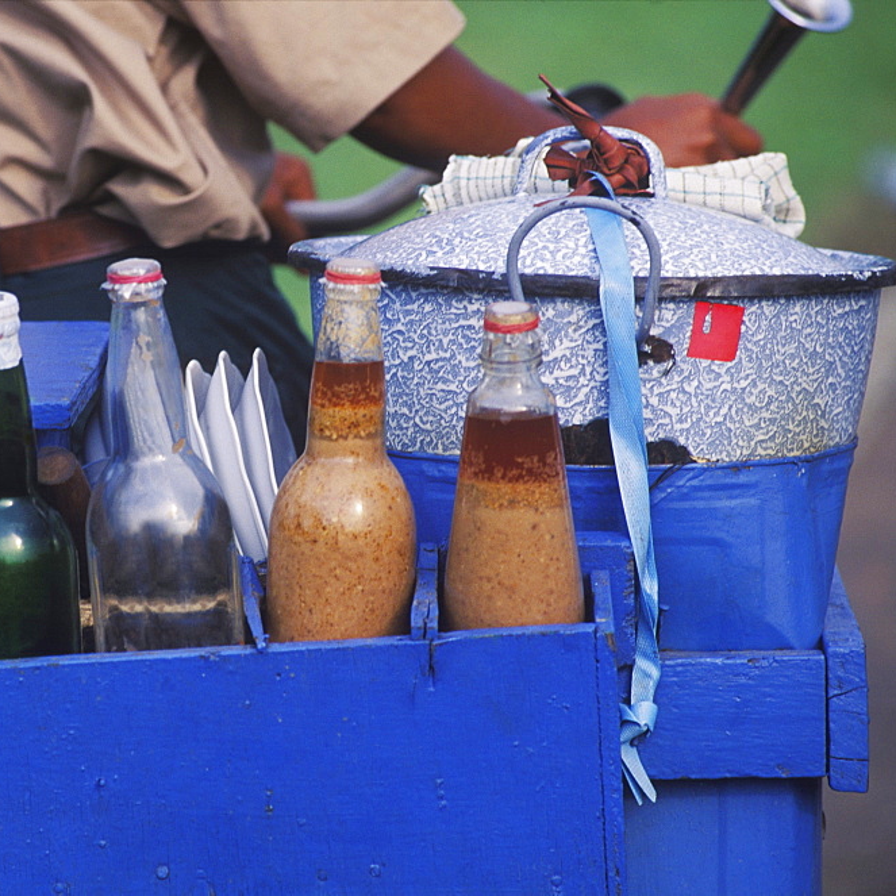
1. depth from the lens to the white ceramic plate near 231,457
116.6 cm
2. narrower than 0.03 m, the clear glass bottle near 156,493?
no
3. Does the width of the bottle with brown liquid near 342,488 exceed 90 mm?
no
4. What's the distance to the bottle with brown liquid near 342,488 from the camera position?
104.3 cm
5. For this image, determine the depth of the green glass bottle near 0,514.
106.2 cm
